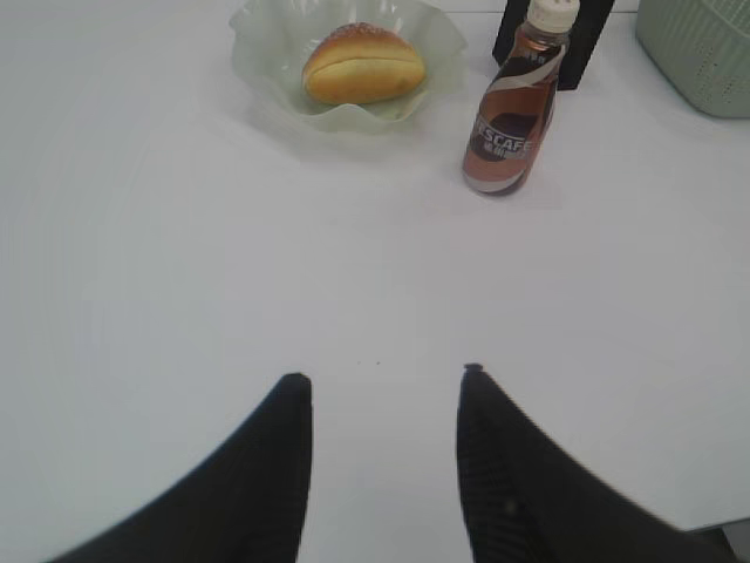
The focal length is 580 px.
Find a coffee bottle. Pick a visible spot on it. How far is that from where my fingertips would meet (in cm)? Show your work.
Where the fingertips would meet: pixel (386, 414), depth ≈ 12.0 cm
Coffee bottle: pixel (517, 104), depth ≈ 41.7 cm
Ahead = object depth - fingertip depth = 41.7 - 12.0 = 29.7 cm
Right of the fingertips ≈ 10.0 cm
Down from the fingertips ≈ -14.5 cm
Total distance = sqrt(ahead^2 + right^2 + down^2) = sqrt(29.7^2 + 10.0^2 + (-14.5)^2) = 34.5 cm
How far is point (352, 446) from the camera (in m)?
0.346
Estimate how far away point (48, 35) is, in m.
0.566
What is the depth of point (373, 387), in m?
0.372
